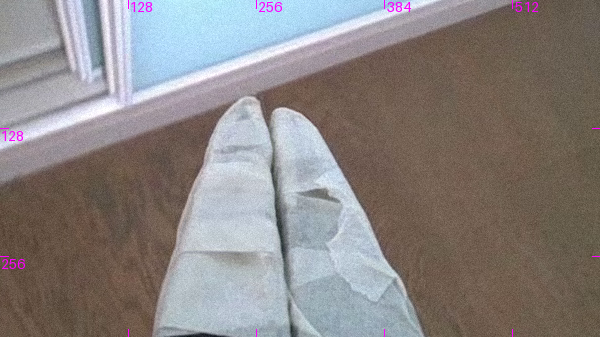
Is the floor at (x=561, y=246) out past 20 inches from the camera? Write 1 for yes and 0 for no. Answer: 1
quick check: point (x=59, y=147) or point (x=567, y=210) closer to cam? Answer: Point (x=59, y=147)
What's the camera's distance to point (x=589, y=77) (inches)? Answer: 37.3 inches
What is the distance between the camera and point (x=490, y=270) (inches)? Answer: 32.0 inches
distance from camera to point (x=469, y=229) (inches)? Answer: 32.4 inches
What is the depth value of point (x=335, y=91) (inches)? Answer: 33.0 inches
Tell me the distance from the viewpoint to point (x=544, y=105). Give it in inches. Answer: 35.9 inches
